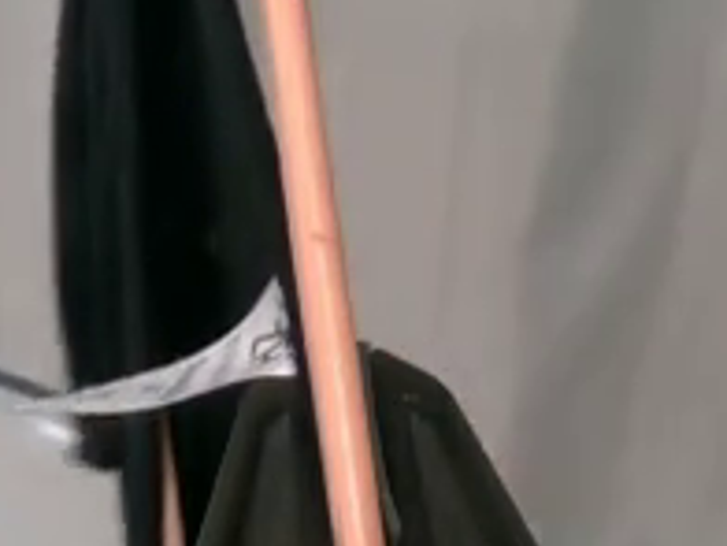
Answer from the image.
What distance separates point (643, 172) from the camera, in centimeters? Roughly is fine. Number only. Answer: 116
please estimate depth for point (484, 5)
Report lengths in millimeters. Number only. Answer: 1134
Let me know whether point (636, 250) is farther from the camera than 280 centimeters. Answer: No.
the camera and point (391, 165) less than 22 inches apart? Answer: No.
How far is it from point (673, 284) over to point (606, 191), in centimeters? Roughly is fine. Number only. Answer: 12
